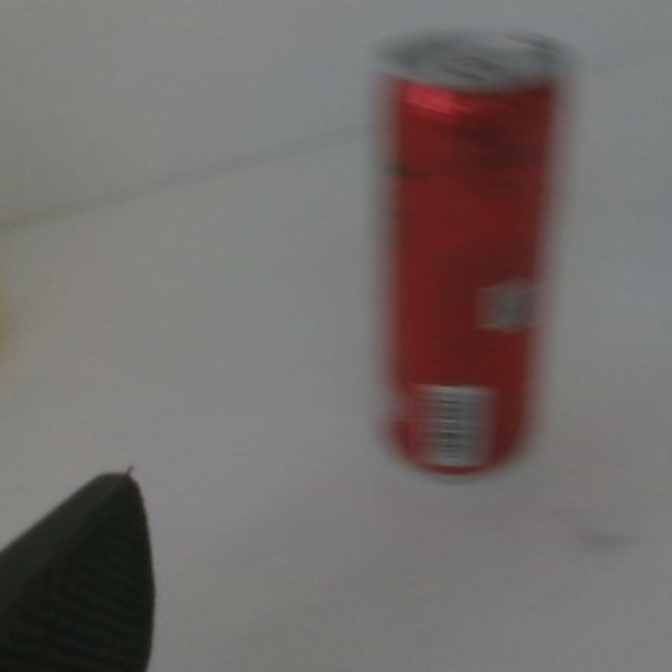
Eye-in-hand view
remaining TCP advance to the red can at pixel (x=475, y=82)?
Still 0.169 meters.
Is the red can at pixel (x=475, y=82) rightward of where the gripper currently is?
Yes.
